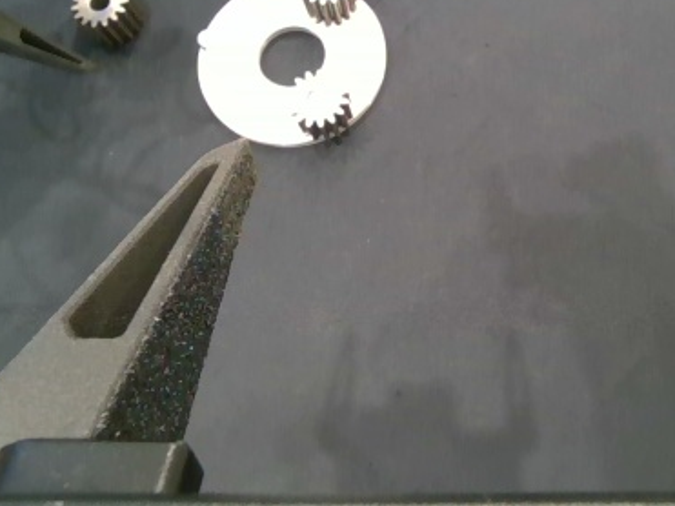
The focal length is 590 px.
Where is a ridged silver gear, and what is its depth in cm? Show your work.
Location: (322, 113)
Edges: (297, 105), (350, 108)
Size in the image = √((350 - 297)² + (108 - 105)²) = 53 px
Physical size ≈ 3.5 cm
Depth = focal length × physical size / size in the image = 590 × 3.5 / 53 = 39.0 cm
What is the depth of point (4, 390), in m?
0.07
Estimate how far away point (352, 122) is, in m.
0.42
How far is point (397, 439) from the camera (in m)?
0.36
